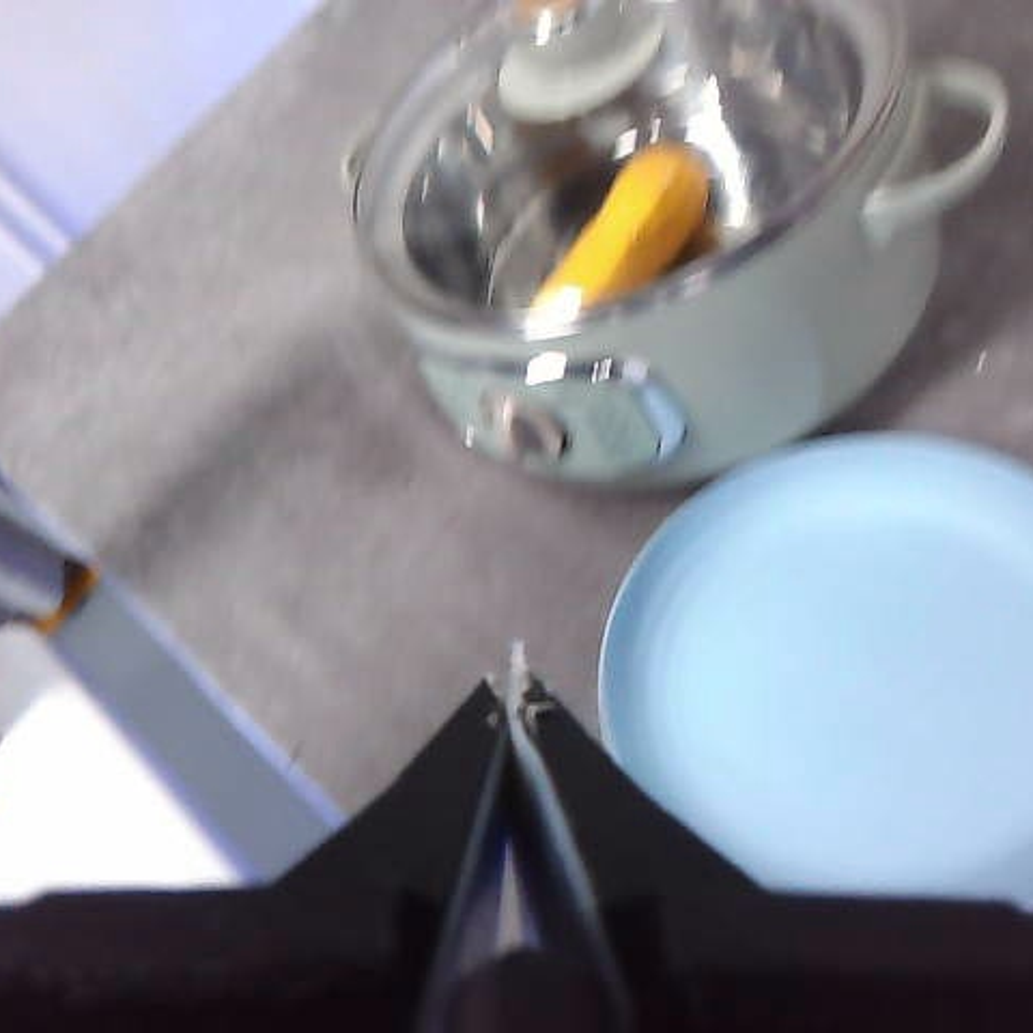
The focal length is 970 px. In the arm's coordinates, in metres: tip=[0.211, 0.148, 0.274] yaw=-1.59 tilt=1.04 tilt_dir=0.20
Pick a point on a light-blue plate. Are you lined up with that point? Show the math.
Light-blue plate: at (889, 657)
Going straight down, the gripper lands at: (774, 1018)
Offset right in the image ~ 0.064 m
Offset up in the image ~ 0.121 m
Image right, in the arm's axes = (cos(yaw), sin(yaw)) = (cos(-1.59), sin(-1.59)) = (-0.019, -1.000)
Image up, in the arm's axes = (-sin(yaw), cos(yaw)) = (1.000, -0.019)
Move = offset right * image right + offset up * image up = 0.064 * (-0.019, -1.000) + 0.121 * (1.000, -0.019) = (0.120, -0.066) m
Target = tip + move = (0.211, 0.148) + (0.120, -0.066) = (0.331, 0.082) m
Length of the move = sqrt(0.120**2 + (-0.066)**2) = 0.137 m
Lined up (within 0.02 m)? 0.137 >= 0.02, so no
